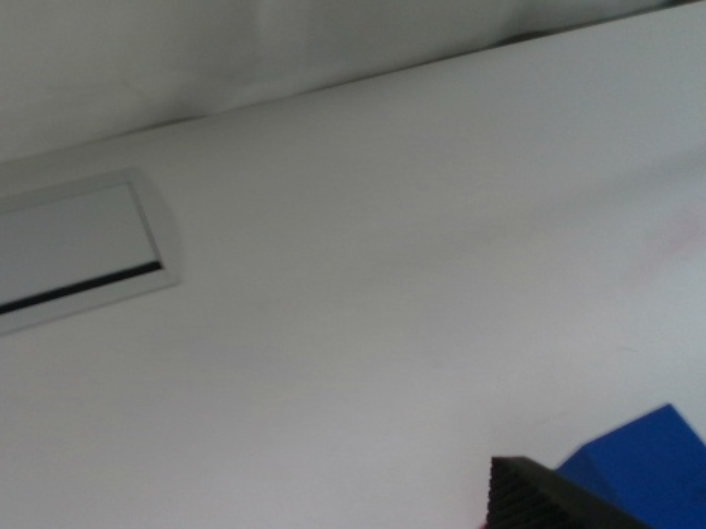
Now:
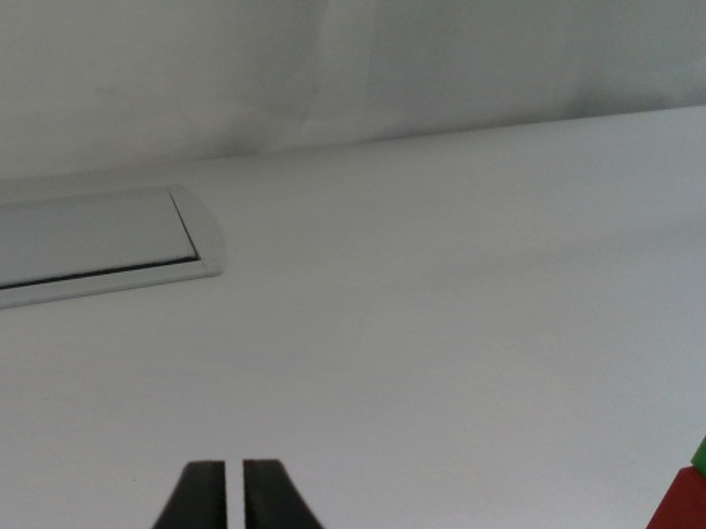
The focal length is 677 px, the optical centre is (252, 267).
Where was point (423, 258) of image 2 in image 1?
[347, 252]
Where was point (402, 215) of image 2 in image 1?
[333, 200]
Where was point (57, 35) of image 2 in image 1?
[6, 59]
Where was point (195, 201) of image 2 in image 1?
[152, 193]
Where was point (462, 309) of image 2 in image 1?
[373, 308]
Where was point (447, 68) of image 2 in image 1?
[384, 15]
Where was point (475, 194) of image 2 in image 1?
[399, 170]
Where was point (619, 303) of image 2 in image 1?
[498, 294]
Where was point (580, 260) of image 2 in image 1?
[476, 247]
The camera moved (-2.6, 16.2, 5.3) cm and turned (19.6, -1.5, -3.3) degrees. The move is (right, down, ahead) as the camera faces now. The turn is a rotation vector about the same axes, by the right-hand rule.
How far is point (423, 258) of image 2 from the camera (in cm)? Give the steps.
In image 1: (347, 252)
Lens distortion: small
Without the rotation = (347, 252) rotated by (-19.6, 1.5, 3.3) degrees = (365, 498)
Parallax in y = 498 − 258 = 240 px
Pixels from centre = 498 − 267 = 231 px
Depth = (focal length × move down − pixels from centre × move ahead) ÷ parallax = (677 × 16.2 − 231 × 5.3) ÷ 240 = (10967.4 − 1224.3) ÷ 240 = 9743.1 ÷ 240 = 40.6 cm
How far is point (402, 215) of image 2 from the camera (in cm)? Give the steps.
In image 1: (333, 200)
Lens distortion: small
Without the rotation = (333, 200) rotated by (-19.6, 1.5, 3.3) degrees = (351, 441)
Parallax in y = 441 − 215 = 226 px
Pixels from centre = 441 − 267 = 174 px
Depth = (focal length × move down − pixels from centre × move ahead) ÷ parallax = (677 × 16.2 − 174 × 5.3) ÷ 226 = (10967.4 − 922.2) ÷ 226 = 10045.2 ÷ 226 = 44.4 cm
